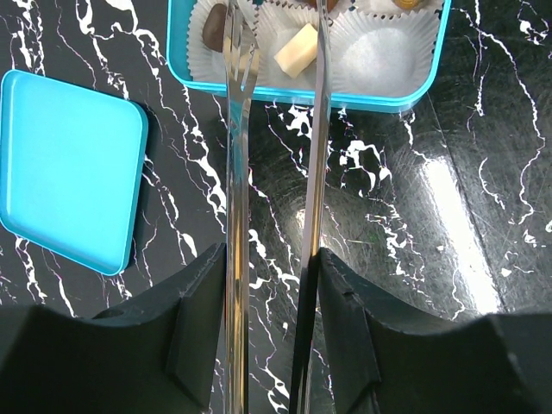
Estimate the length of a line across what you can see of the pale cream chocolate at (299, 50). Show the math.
Actual size ≈ 2.3 cm
Edge pixels: (289, 40), (311, 62)
Size in the image = sqrt((311 - 289)^2 + (62 - 40)^2) = 31 px
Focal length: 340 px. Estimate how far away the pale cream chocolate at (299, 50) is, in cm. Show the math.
Depth = focal length * actual size / size in the image = 340 * 2.3 / 31 = 25.2 cm
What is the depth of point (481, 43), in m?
0.23
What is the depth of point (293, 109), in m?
0.28
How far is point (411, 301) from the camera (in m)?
0.28
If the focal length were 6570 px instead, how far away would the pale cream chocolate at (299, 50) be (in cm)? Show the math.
Depth = focal length * actual size / size in the image = 6570 * 2.3 / 31 = 487.5 cm
